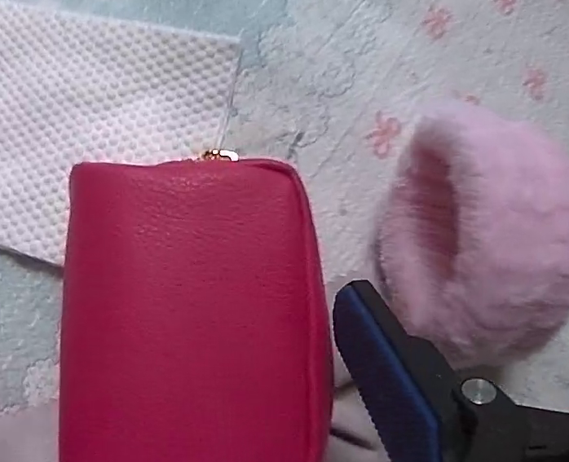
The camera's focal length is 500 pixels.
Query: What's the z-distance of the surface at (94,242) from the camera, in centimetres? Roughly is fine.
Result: Roughly 12 cm.
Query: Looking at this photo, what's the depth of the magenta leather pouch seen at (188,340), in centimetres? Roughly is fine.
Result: That's 11 cm.
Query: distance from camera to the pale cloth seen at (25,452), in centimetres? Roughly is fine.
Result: 14 cm, roughly.
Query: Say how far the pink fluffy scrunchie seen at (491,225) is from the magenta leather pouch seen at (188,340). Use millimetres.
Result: My estimate is 76 mm.
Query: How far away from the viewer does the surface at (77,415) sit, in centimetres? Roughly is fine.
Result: Somewhere near 11 cm.
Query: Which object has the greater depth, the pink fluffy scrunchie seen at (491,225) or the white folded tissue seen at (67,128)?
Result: The white folded tissue sits farther back.
